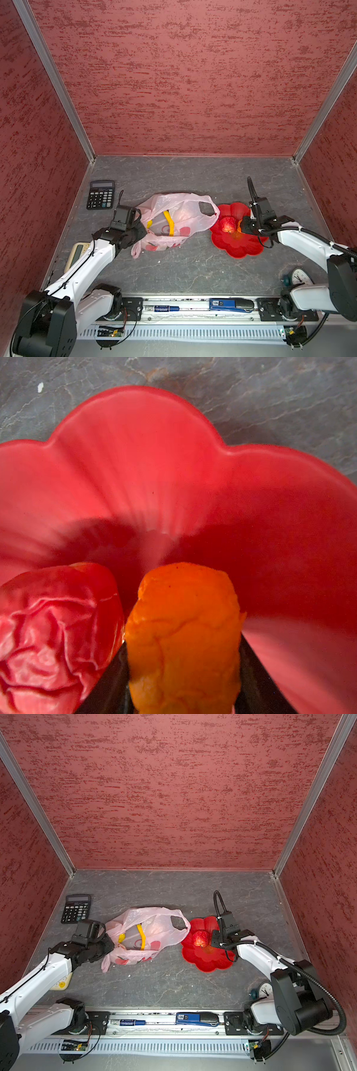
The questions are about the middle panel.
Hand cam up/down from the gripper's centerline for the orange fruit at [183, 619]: Up.
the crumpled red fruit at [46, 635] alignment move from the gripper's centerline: 56mm left; 11mm up.
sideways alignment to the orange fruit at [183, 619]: 2mm right.
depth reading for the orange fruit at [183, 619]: 71mm.
